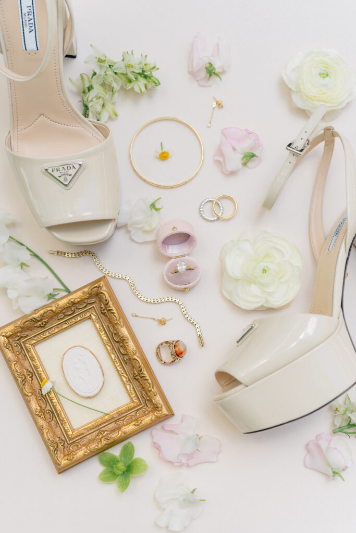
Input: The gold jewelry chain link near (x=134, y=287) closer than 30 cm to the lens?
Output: No.
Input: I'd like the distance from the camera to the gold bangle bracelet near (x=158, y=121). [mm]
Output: Roughly 604 mm.
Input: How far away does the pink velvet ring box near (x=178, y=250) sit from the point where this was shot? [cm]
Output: Roughly 58.6 cm.
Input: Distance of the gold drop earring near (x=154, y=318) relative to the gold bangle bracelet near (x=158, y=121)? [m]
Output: Roughly 0.188 m.
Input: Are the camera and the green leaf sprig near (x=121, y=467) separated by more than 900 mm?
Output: No.
